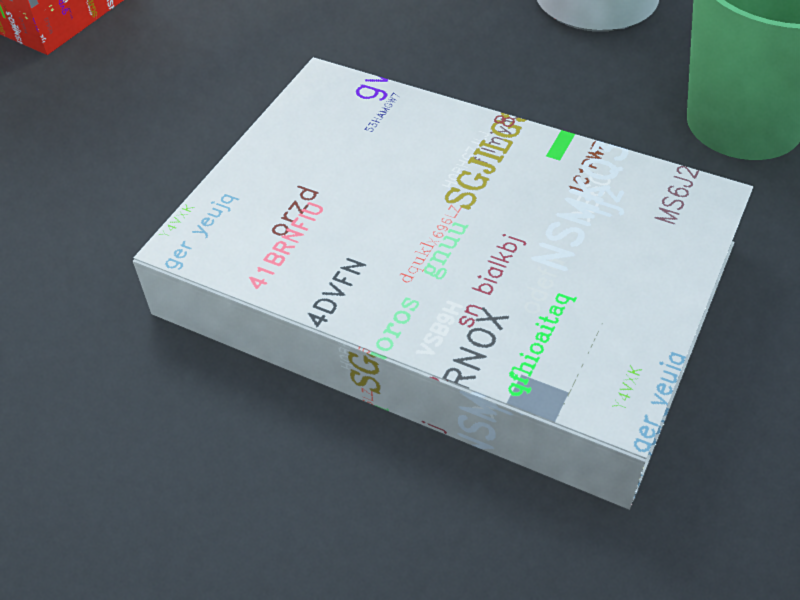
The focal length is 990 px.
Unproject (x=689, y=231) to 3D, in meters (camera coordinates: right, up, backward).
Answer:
(0.115, 0.027, -0.393)

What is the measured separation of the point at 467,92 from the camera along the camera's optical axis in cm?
50.7

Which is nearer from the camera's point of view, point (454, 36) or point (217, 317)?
point (217, 317)

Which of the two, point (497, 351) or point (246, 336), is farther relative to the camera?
point (246, 336)

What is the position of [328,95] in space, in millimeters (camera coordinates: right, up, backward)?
(-33, 94, -454)

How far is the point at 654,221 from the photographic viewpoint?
397mm

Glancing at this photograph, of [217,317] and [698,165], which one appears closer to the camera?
[217,317]

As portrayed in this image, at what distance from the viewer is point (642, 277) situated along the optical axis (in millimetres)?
379

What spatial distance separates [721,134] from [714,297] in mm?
92

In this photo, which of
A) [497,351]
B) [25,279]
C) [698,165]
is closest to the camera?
[497,351]

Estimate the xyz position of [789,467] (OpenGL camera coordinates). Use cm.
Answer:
(14.4, -6.2, -36.3)

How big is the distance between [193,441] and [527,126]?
0.648 ft

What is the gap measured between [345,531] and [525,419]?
7.6 cm

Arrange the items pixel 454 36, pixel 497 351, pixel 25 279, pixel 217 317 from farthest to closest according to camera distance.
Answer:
pixel 454 36
pixel 25 279
pixel 217 317
pixel 497 351

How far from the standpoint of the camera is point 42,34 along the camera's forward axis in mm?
528

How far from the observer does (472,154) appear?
42.6cm

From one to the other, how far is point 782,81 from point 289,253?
0.224 metres

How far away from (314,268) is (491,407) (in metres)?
0.091

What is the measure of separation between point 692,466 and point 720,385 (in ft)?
0.132

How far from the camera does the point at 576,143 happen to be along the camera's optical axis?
0.429m

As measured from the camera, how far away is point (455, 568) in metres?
0.342

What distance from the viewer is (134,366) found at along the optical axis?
15.80 inches

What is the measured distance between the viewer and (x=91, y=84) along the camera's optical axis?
521mm
